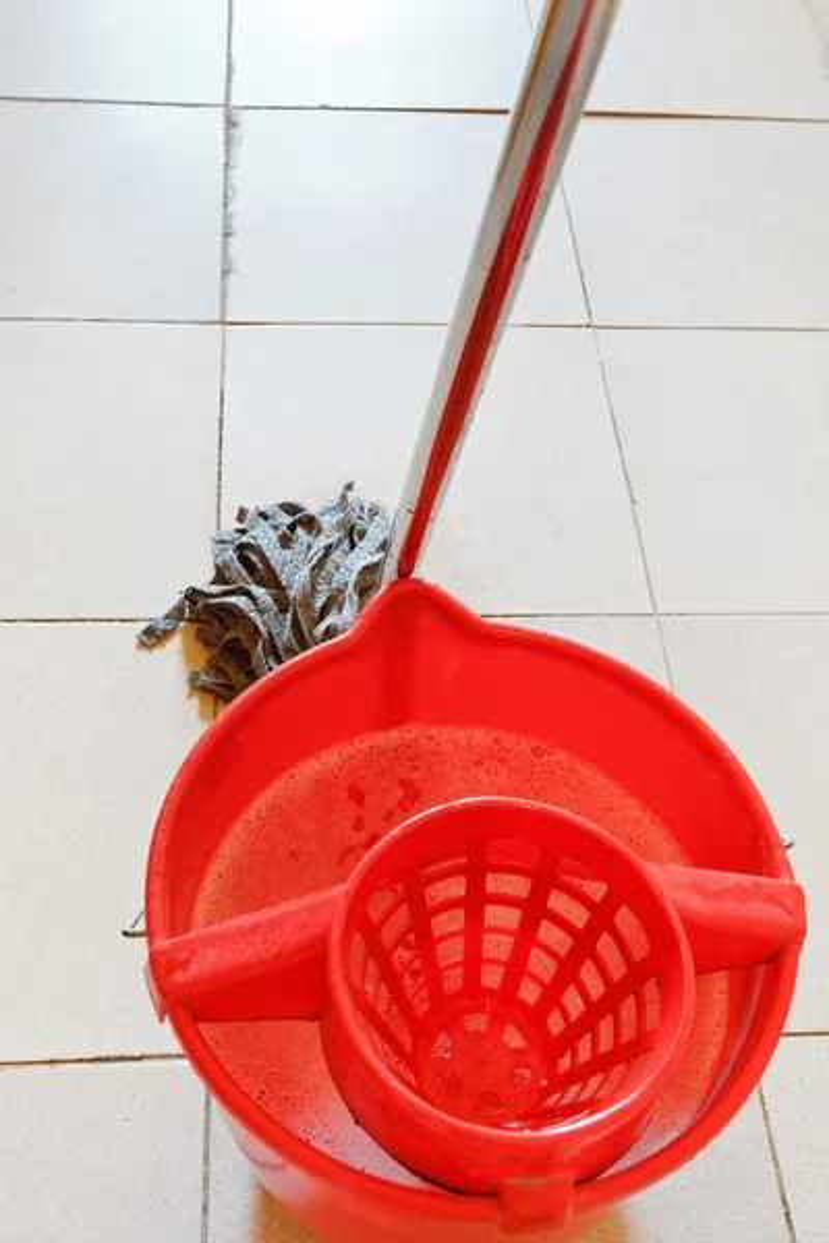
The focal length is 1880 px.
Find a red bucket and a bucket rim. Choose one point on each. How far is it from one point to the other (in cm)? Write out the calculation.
Red bucket: pixel (595, 782), depth: about 87.9 cm
Bucket rim: pixel (438, 1196), depth: about 70.4 cm
Gap in the image plane: about 16.0 cm
Depth gap = 87.9 - 70.4 = 17.5 cm
Straight-line distance = sqrt(gap in the image plane^2 + depth gap^2) = sqrt(16.0^2 + 17.5^2) = 23.7 cm
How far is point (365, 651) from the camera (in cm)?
85.3
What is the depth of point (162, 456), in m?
1.171
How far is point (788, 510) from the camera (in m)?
1.208
